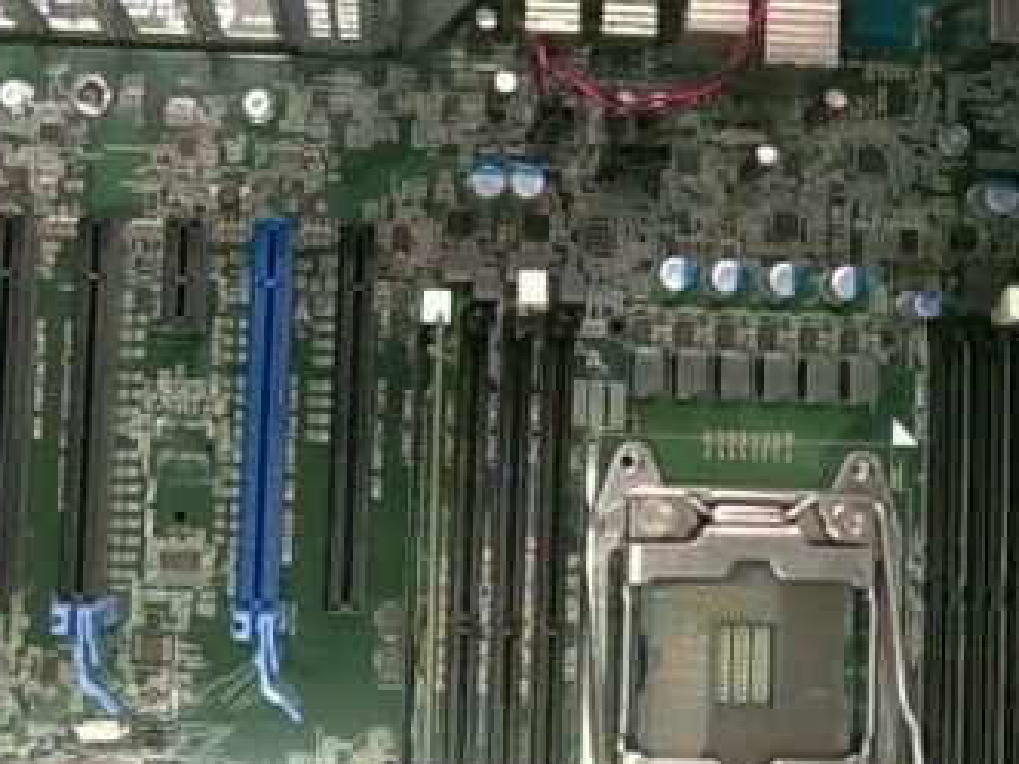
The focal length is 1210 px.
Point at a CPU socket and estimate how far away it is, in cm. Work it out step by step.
Position in the image: (747, 716)
Opposite edges: (588, 658), (904, 666)
Apparent size = √((904 - 588)² + (666 - 658)²) = 316 px
Real size ≈ 7.7 cm
Depth = focal length · real size / apparent size = 1210 · 7.7 / 316 = 29.5 cm
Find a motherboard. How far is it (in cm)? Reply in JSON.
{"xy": [283, 434], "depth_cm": 28.7}
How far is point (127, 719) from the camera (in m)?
0.288
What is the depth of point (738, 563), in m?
0.288
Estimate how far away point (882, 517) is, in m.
0.290
